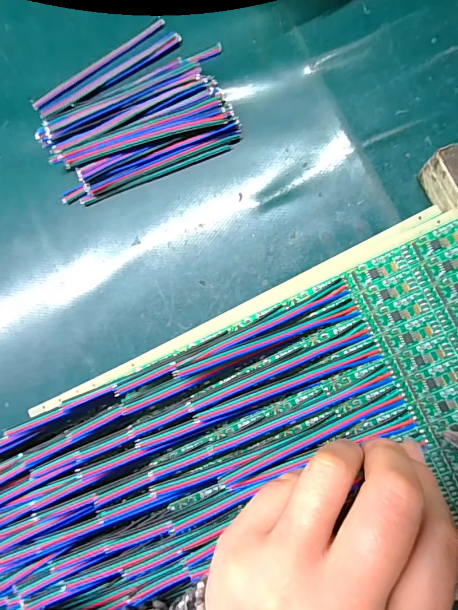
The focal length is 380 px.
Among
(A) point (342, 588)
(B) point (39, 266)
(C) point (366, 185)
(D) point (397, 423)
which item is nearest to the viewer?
(A) point (342, 588)

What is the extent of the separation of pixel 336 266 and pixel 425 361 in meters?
0.063

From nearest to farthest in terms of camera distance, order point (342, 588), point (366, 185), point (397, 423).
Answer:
point (342, 588)
point (397, 423)
point (366, 185)

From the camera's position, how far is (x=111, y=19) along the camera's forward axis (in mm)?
240

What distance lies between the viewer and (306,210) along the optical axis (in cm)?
21.7

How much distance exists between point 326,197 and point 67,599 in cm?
25.3

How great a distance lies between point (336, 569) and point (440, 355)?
4.38 inches

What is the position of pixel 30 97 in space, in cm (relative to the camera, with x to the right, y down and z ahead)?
(-12.8, -13.4, 24.5)

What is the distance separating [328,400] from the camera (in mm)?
191

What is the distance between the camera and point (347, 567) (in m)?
0.118

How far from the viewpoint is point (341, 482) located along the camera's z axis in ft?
0.442

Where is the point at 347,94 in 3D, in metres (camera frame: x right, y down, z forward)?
(0.068, -0.121, 0.218)

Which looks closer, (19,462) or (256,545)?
(256,545)

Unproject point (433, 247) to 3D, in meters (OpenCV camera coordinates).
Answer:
(0.102, -0.029, 0.188)

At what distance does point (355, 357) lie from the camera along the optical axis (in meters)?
0.191

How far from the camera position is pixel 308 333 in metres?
0.196

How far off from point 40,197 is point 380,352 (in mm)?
222

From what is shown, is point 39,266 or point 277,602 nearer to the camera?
point 277,602

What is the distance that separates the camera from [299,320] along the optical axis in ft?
0.646

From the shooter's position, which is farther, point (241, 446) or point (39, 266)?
point (39, 266)

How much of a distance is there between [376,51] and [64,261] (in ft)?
0.725

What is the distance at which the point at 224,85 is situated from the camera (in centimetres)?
22.5
